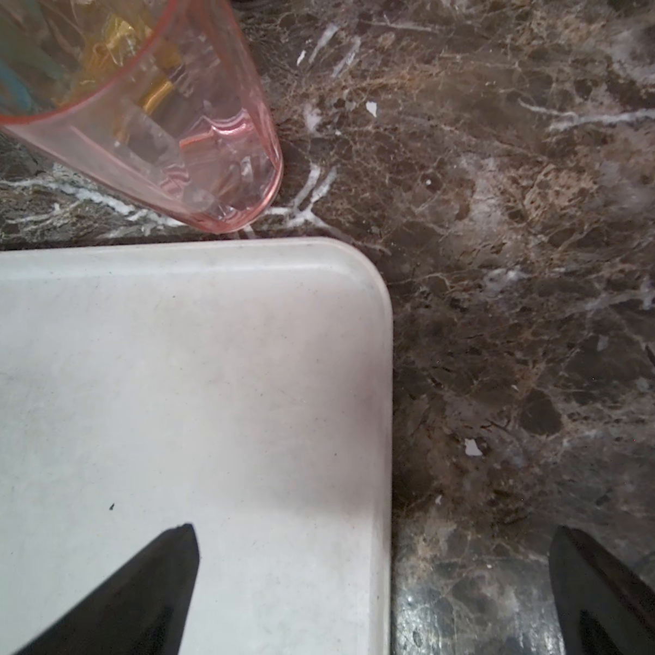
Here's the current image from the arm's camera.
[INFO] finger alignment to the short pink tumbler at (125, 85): left by 2.5 in / up by 3.9 in
